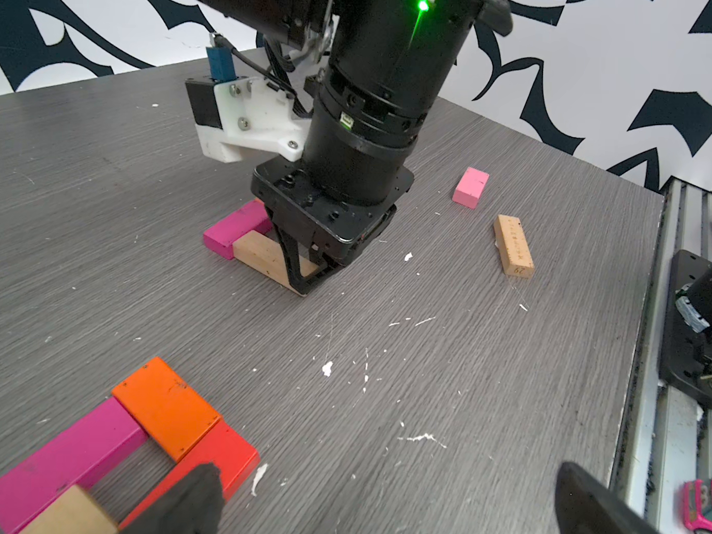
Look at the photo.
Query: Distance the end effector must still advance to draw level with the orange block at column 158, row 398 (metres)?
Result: 0.090
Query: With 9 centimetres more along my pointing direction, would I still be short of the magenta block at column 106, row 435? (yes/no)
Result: no
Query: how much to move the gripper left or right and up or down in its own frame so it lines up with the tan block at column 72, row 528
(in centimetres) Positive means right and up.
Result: -14.2, -7.6
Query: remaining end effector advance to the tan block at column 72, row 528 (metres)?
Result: 0.033
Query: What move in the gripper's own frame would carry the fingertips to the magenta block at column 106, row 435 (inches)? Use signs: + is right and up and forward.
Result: -5.8, -2.4, 2.8
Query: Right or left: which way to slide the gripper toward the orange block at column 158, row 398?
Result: left
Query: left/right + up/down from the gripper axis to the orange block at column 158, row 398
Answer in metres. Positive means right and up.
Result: -0.129, -0.056
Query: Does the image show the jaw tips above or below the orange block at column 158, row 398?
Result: below
